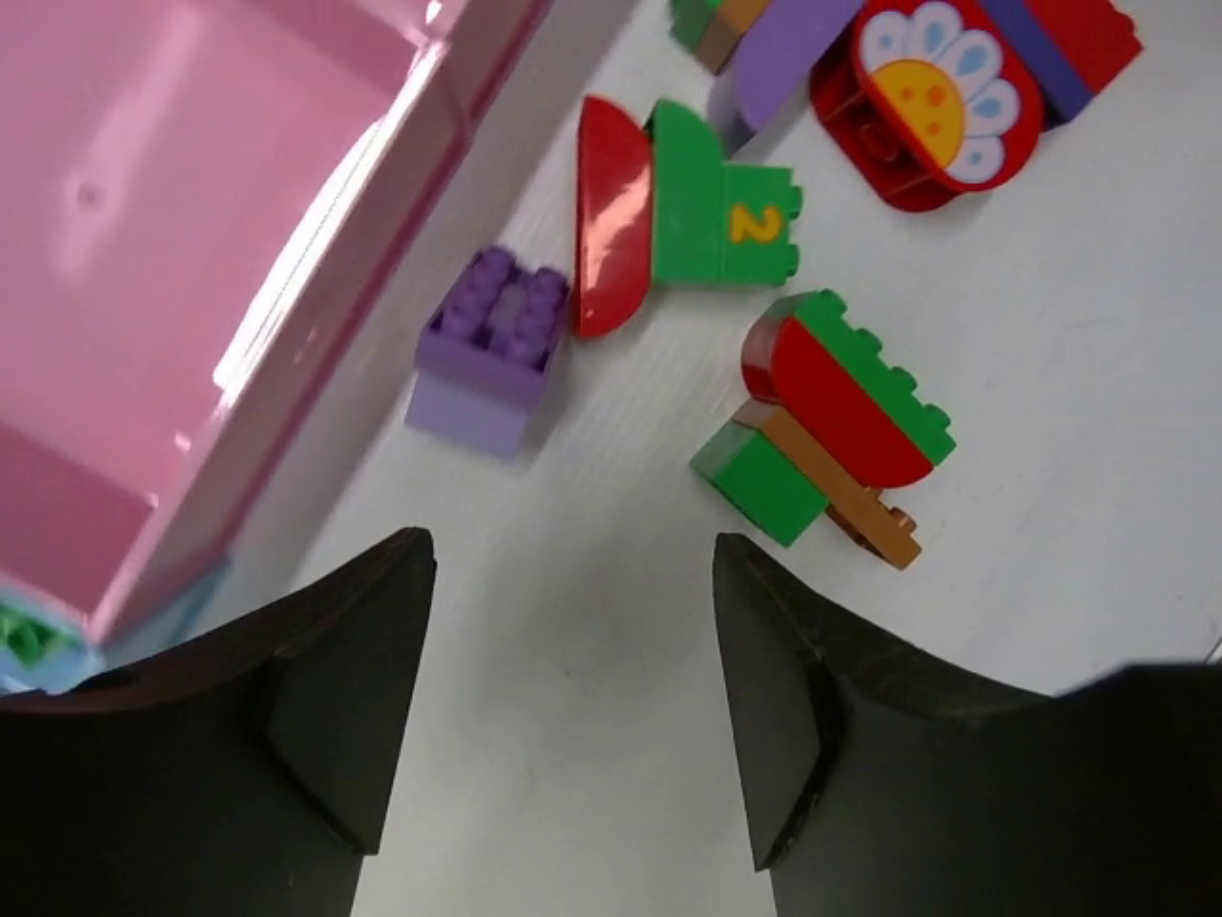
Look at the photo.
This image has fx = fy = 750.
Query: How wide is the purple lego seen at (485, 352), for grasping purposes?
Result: 1.2 inches.
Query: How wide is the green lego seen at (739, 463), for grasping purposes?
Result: 0.8 inches.
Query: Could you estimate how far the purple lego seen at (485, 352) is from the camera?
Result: 7.5 inches.
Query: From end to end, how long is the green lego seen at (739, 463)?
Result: 1.5 inches.
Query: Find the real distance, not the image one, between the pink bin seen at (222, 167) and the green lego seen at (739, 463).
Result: 6.8 inches.
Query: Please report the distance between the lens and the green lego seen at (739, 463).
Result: 8.5 inches.
